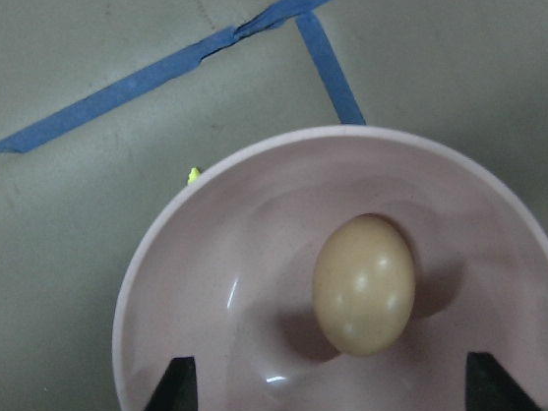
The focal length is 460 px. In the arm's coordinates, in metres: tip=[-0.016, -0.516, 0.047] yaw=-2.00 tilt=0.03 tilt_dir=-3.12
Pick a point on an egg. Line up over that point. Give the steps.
Egg: at (364, 284)
Where the gripper would land: (322, 340)
Offset right in the image ~ 0.015 m
Offset up in the image ~ 0.025 m
Image right, in the arm's axes = (cos(yaw), sin(yaw)) = (cos(-2.00), sin(-2.00)) = (-0.416, -0.909)
Image up, in the arm's axes = (-sin(yaw), cos(yaw)) = (0.909, -0.416)
Move = offset right * image right + offset up * image up = 0.015 * (-0.416, -0.909) + 0.025 * (0.909, -0.416) = (0.016, -0.024) m
Target = tip + move = (-0.016, -0.516) + (0.016, -0.024) = (0.000, -0.540) m
Length of the move = sqrt(0.016**2 + (-0.024)**2) = 0.029 m
Lined up before the move (within 0.02 m)? 0.029 >= 0.02, so no
